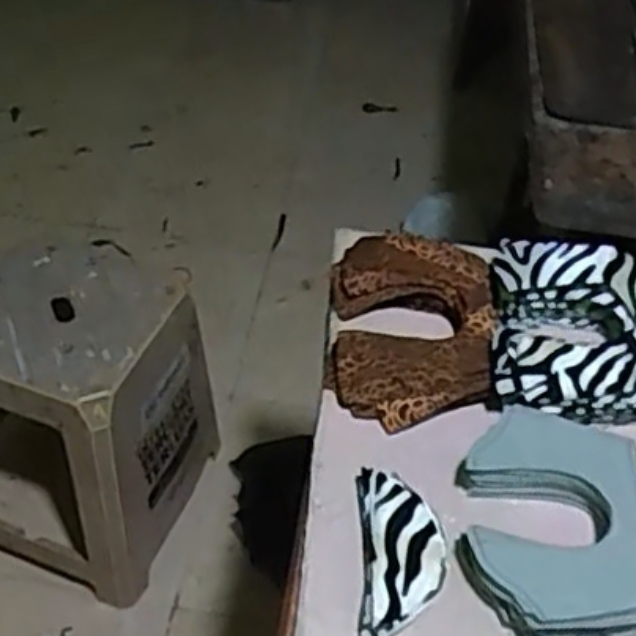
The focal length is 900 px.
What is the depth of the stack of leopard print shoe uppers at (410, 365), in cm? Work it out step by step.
Edge pixels: (396, 232), (396, 433)
True size ~ 16.5 cm
Size in pixels = 433 - 232 = 201 px
Distance from the camera = focal length * true size / size in pixels = 900 * 16.5 / 201 = 73.9 cm
